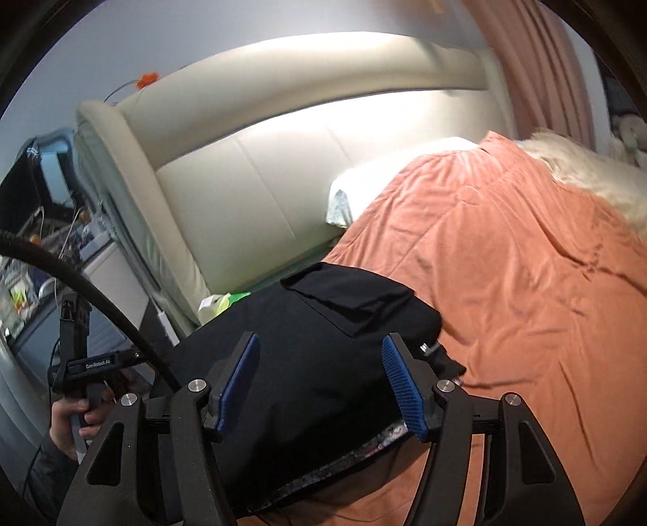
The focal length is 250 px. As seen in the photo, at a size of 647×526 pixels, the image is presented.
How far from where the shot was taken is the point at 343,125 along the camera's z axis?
0.713 metres

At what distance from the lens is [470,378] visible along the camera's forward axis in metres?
0.219

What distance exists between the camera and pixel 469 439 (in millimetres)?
52

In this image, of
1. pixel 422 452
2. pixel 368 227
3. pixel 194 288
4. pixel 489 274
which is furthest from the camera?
pixel 194 288

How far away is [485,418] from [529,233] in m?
0.435

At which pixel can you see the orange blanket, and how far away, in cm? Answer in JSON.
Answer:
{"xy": [526, 283], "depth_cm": 27.7}

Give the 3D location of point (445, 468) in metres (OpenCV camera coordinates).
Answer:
(0.031, 0.048, 0.044)

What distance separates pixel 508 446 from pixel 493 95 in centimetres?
140.6

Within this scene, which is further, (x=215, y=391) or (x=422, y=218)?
(x=422, y=218)

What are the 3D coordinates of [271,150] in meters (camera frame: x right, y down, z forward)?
(-0.137, -0.343, 0.626)

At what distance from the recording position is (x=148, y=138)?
1.587ft

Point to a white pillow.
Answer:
[364, 182]

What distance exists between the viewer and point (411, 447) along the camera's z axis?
19.3cm

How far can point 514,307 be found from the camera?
26.1 centimetres

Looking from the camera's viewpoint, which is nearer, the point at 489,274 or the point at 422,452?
the point at 422,452

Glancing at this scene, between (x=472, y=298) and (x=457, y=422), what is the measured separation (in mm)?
298

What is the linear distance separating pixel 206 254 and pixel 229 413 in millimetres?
626

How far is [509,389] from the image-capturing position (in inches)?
7.84

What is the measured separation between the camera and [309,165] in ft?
2.235
